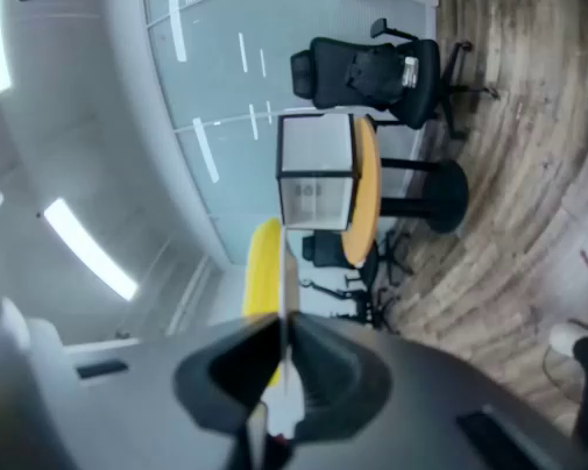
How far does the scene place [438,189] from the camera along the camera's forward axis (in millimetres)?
1135

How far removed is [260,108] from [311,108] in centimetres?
42.5

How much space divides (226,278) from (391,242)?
101.96 inches

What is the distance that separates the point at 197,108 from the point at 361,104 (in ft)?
4.57

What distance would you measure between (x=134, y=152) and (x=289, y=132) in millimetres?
2041

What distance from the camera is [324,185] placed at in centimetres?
119.0

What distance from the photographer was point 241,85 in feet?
3.64

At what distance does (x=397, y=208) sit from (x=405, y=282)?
105.1 centimetres

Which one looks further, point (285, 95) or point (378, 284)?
point (378, 284)

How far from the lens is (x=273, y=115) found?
1280 mm

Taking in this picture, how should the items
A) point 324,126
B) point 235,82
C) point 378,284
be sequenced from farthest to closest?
point 378,284, point 235,82, point 324,126

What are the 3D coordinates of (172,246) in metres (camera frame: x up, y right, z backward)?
(-0.207, -2.107, -2.663)

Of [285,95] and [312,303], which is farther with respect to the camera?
[312,303]

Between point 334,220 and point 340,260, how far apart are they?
977mm

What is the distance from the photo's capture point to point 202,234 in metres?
2.41

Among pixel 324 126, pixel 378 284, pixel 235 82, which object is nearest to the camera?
pixel 324 126

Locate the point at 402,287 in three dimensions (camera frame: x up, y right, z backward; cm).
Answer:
(-56.9, 115.6, -168.1)

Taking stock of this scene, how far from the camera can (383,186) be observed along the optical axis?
1628mm

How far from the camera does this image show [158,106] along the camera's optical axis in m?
1.19

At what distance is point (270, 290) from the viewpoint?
0.487ft

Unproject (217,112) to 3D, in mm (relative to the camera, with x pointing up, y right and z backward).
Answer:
(1090, -672, -1266)

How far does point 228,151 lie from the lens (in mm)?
1528

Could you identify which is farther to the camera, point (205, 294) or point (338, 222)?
point (205, 294)
